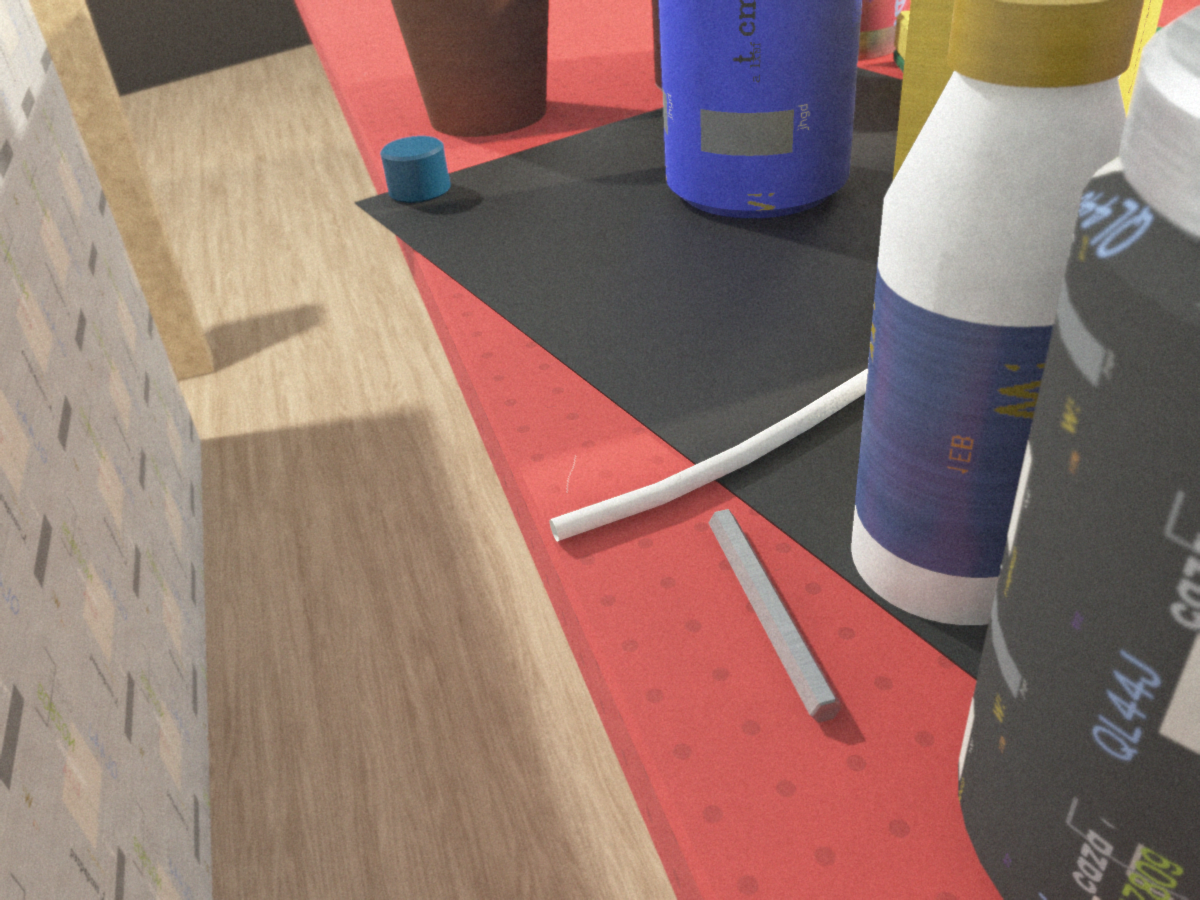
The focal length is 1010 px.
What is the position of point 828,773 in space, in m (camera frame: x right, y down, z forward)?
(0.046, 0.065, 0.203)

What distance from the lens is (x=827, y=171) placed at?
0.403 metres

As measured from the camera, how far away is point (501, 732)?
44.79 inches

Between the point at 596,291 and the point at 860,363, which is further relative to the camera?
the point at 596,291

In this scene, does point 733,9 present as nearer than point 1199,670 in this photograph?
No

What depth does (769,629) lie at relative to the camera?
0.752 feet

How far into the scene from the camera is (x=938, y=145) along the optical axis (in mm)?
182

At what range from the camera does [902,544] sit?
0.225 metres

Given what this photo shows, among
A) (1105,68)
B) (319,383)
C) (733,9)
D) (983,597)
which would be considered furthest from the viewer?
(319,383)

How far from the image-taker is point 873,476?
226 mm

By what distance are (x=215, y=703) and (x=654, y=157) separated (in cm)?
98.0

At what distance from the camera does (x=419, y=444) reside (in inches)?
62.90

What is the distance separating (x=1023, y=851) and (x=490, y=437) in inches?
8.02

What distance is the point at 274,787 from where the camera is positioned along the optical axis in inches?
43.41

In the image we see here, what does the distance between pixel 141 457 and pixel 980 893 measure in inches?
47.10

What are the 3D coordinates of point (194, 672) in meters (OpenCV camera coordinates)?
(-0.475, 0.261, 1.183)

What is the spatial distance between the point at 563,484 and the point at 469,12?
29.2 cm
